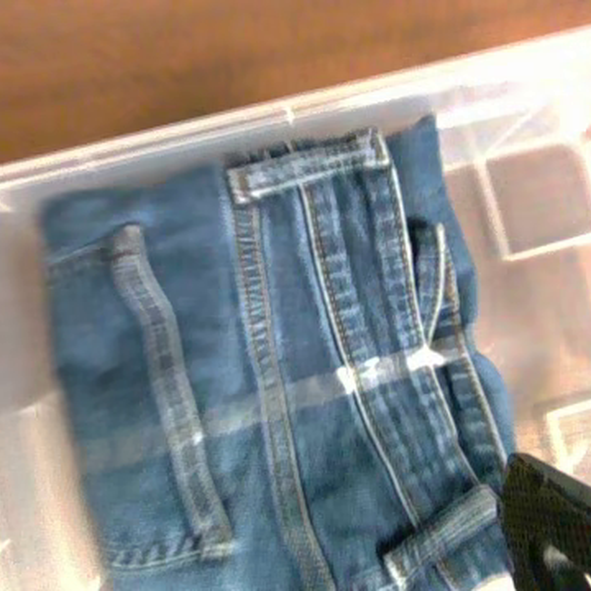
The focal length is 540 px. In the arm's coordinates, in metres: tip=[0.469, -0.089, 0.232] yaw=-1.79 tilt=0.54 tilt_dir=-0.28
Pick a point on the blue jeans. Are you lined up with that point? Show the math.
Blue jeans: pixel (289, 416)
Spot straight below the gripper: (231, 401)
Offset right in the image ≈ 0.026 m
Offset up in the image ≈ -0.006 m
Image right, in the arm's axes = (cos(yaw), sin(yaw)) = (cos(-1.79), sin(-1.79)) = (-0.217, -0.976)
Image up, in the arm's axes = (-sin(yaw), cos(yaw)) = (0.976, -0.217)
Move = offset right × image right + offset up × image up = 0.026 × (-0.217, -0.976) + (-0.006) × (0.976, -0.217) = (-0.011, -0.024) m
Goal = tip + move = (0.469, -0.089) + (-0.011, -0.024) = (0.458, -0.113) m
Distance to move = √((-0.011)² + (-0.024)²) = 0.026 m
Lined up (within 0.02 m)? 0.026 ≥ 0.02, so no
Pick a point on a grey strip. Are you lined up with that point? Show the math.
Grey strip: pixel (133, 273)
Spot straight below the gripper: (231, 401)
Offset right in the image ≈ -0.040 m
Offset up in the image ≈ 0.052 m
Image right, in the arm's axes = (cos(yaw), sin(yaw)) = (cos(-1.79), sin(-1.79)) = (-0.217, -0.976)
Image up, in the arm's axes = (-sin(yaw), cos(yaw)) = (0.976, -0.217)
Move = offset right × image right + offset up × image up = -0.040 × (-0.217, -0.976) + 0.052 × (0.976, -0.217) = (0.059, 0.028) m
Goal = tip + move = (0.469, -0.089) + (0.059, 0.028) = (0.528, -0.061) m
Distance to move = √(0.059² + 0.028²) = 0.065 m
Lined up (within 0.02 m)? 0.065 ≥ 0.02, so no
